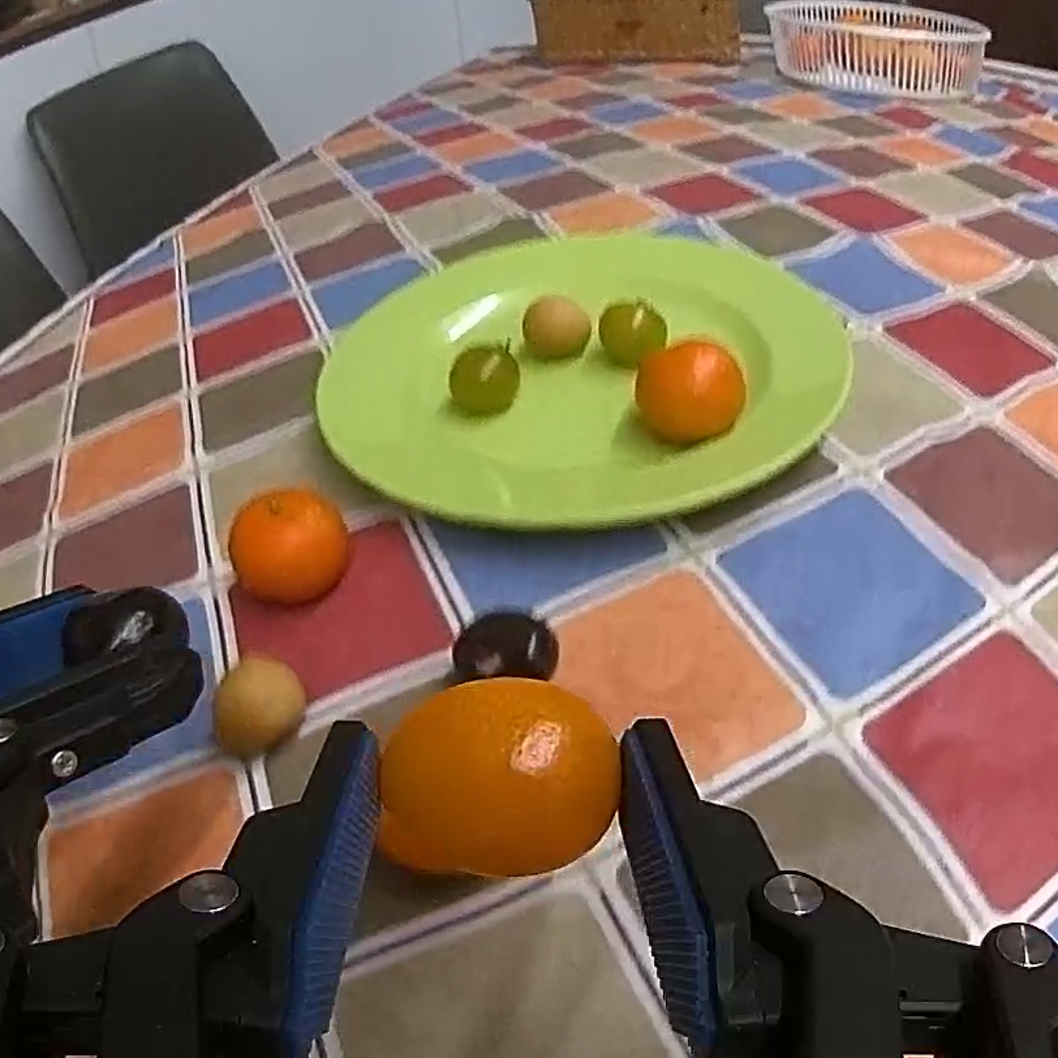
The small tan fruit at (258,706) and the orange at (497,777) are 119 mm apart.
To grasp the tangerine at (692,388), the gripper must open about 38 mm.
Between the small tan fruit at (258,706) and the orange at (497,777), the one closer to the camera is the orange.
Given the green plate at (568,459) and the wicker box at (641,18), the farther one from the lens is the wicker box.
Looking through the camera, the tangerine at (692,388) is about 265 mm away.
